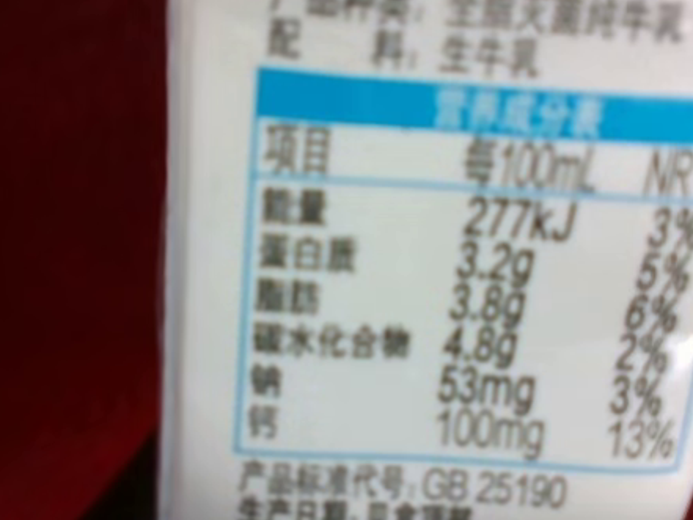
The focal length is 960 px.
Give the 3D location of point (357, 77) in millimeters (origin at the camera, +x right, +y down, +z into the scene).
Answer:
(1, -12, 63)

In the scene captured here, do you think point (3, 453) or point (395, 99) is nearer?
point (395, 99)

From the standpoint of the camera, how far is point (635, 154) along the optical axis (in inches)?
2.54

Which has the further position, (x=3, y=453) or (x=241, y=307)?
(x=3, y=453)

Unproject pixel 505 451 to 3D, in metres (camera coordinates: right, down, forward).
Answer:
(0.012, 0.014, 0.070)

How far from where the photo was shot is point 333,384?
68 millimetres

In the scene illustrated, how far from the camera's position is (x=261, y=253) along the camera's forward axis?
66 millimetres

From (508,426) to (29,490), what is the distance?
0.13 m

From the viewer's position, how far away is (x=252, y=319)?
67 millimetres

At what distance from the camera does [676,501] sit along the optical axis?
7.2 cm

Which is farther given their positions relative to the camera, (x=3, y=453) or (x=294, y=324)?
(x=3, y=453)

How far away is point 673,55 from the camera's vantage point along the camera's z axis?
6.3 centimetres

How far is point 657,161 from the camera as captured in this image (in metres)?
0.07

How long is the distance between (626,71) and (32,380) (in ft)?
0.44

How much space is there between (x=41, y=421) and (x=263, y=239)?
0.392 ft

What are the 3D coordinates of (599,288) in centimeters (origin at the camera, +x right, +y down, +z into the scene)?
(1.8, 0.2, 6.7)

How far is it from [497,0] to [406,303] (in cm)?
2.1

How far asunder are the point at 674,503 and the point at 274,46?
0.04 meters

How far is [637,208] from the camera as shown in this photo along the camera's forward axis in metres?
0.07

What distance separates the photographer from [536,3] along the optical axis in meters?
0.06
